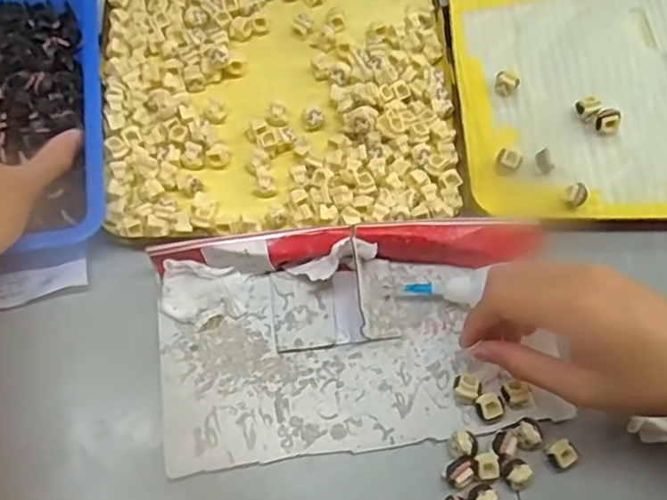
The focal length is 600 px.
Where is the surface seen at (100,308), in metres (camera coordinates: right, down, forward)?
(-0.143, 0.038, 0.371)

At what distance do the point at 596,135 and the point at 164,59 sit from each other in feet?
1.006

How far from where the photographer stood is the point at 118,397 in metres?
0.345

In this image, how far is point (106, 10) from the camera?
0.453 meters

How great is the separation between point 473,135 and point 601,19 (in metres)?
0.148

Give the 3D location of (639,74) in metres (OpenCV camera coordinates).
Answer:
(0.224, -0.126, 0.455)

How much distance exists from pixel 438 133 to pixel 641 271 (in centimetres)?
16.2

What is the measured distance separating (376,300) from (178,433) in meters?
0.141

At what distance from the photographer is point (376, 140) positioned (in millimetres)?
417

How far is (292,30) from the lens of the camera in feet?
1.523

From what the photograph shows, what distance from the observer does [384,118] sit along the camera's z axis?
1.383 ft

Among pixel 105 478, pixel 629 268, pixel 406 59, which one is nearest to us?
pixel 105 478

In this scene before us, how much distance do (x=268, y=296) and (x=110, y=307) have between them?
0.097 metres

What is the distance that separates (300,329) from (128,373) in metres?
0.105

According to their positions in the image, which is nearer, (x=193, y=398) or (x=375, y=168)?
(x=193, y=398)

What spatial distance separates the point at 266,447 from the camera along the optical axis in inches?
13.14

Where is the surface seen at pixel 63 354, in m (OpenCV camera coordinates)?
(-0.161, 0.064, 0.358)

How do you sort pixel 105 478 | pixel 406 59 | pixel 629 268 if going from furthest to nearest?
pixel 406 59, pixel 629 268, pixel 105 478

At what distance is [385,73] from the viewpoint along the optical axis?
43.5cm

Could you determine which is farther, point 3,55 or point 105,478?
point 3,55

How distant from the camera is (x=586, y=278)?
0.280 meters

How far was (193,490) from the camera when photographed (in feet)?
1.060
